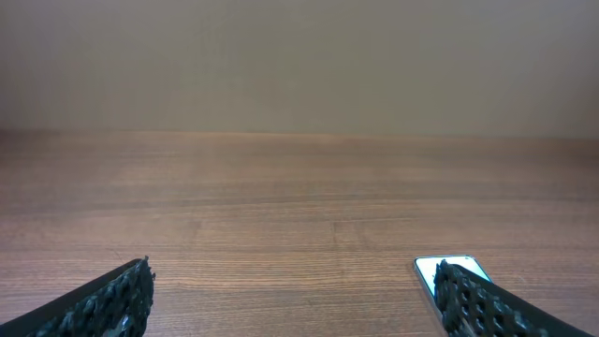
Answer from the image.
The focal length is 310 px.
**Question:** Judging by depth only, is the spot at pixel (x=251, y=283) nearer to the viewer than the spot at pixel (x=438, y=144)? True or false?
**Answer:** true

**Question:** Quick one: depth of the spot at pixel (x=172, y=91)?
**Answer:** approximately 58 centimetres

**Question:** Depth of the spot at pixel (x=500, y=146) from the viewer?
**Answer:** approximately 63 centimetres

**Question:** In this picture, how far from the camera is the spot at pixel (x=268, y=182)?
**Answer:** approximately 47 centimetres

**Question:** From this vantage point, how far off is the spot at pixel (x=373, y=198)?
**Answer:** approximately 44 centimetres

